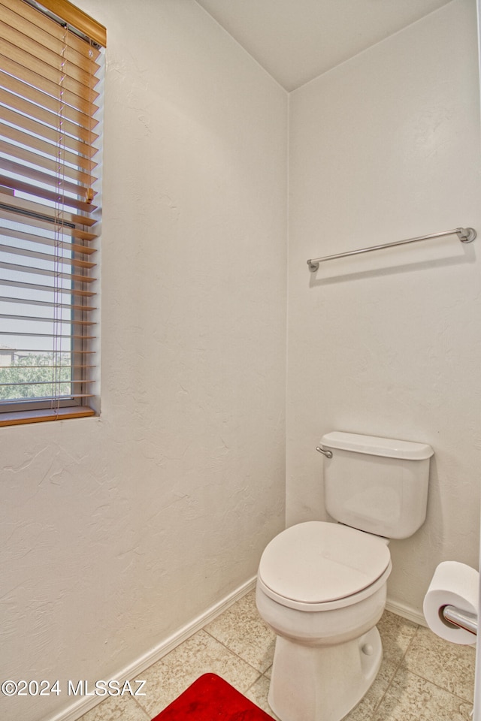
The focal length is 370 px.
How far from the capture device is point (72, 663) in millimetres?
1053

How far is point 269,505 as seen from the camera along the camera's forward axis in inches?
69.9

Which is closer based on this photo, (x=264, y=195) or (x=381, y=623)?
(x=381, y=623)

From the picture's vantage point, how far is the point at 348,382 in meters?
1.67

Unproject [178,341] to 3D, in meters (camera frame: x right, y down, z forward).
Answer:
(-0.22, -0.07, 1.35)

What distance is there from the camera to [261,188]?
1.73 meters

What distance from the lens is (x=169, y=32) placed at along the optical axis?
1312 millimetres

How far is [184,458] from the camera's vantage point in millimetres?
1371

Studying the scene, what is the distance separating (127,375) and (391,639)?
1369 mm

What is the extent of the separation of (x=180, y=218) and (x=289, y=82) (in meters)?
1.07

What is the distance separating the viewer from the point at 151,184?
126 cm

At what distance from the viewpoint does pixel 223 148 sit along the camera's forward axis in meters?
1.53

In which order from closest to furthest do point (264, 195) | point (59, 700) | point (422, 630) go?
point (59, 700) < point (422, 630) < point (264, 195)

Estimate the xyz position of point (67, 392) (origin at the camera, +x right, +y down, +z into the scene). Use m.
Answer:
(-0.53, 0.10, 1.13)

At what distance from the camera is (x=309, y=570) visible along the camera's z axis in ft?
3.65

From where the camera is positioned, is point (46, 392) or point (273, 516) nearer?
point (46, 392)

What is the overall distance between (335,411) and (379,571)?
721 millimetres

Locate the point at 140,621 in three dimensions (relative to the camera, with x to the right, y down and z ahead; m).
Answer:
(-0.33, 0.86, 1.22)

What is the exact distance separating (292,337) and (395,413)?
1.98 feet

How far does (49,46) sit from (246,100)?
34.6 inches

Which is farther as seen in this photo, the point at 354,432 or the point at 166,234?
the point at 354,432

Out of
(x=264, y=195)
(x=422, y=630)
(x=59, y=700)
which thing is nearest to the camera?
(x=59, y=700)

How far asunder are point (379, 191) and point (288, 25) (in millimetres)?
760
